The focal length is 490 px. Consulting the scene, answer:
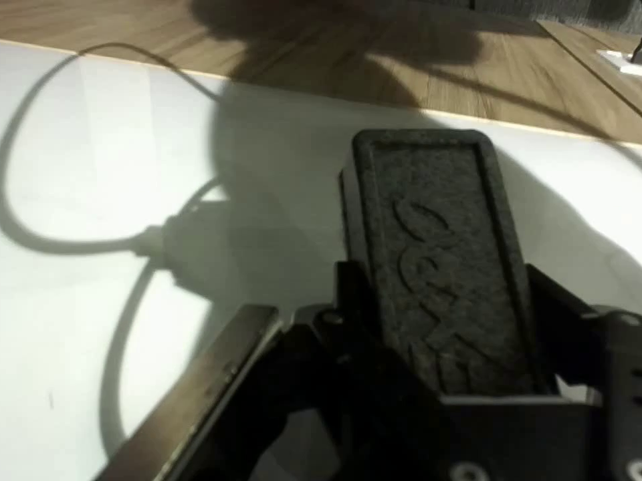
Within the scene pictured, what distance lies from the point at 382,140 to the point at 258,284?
104 mm

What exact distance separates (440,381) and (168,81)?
0.44m

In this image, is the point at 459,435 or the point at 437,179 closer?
the point at 459,435

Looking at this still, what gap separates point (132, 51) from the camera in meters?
0.56

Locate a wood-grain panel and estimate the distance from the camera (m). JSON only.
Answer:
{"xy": [494, 66], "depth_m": 0.692}

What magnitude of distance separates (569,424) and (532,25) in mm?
1225

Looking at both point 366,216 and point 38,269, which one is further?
point 38,269

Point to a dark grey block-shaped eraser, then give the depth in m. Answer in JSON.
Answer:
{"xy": [448, 234], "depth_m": 0.144}

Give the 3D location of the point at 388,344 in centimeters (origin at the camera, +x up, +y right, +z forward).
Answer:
(-2.7, 1.8, 12.6)

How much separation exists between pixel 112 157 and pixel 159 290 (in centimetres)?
15.0

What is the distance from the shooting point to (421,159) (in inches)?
6.20

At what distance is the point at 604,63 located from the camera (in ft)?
2.62

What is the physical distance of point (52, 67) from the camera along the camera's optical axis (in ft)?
1.58

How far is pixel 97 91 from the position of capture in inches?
17.34

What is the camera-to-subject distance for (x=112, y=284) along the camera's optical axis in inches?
8.73

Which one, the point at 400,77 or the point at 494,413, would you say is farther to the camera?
the point at 400,77

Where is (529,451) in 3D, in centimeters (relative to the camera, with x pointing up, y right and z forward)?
(-3.6, 3.6, 8.1)

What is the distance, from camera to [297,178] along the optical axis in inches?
13.11

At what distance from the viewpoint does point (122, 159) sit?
332mm
